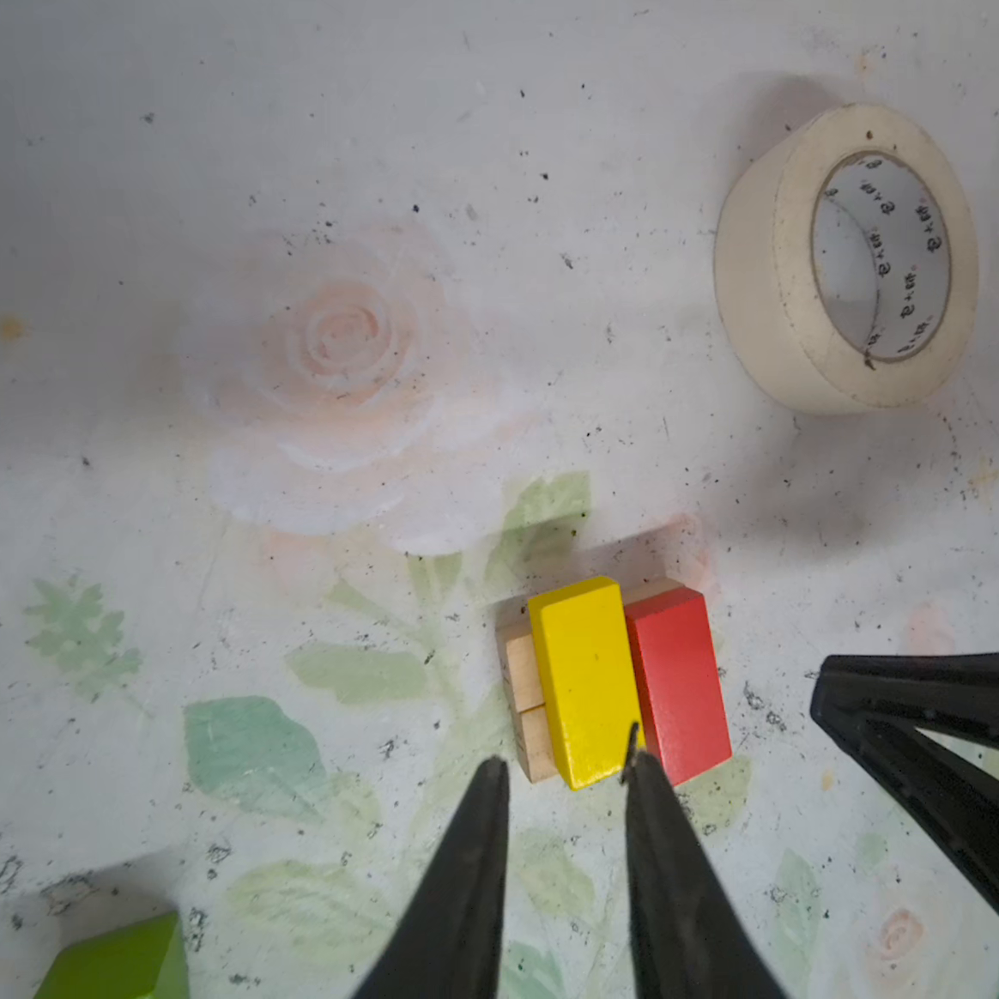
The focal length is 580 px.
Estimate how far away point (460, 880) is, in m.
0.07
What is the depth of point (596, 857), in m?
0.23
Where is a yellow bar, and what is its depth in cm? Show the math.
Location: (577, 618)
Edge pixels: (571, 585), (604, 776)
Apparent size = sqrt((604 - 571)^2 + (776 - 585)^2) = 194 px
Real size ≈ 6.2 cm
Depth = focal length * real size / apparent size = 580 * 6.2 / 194 = 18.5 cm
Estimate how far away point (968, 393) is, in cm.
31.1
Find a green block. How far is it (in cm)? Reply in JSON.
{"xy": [124, 965], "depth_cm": 15.8}
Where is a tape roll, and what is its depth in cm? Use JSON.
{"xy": [845, 232], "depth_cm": 27.7}
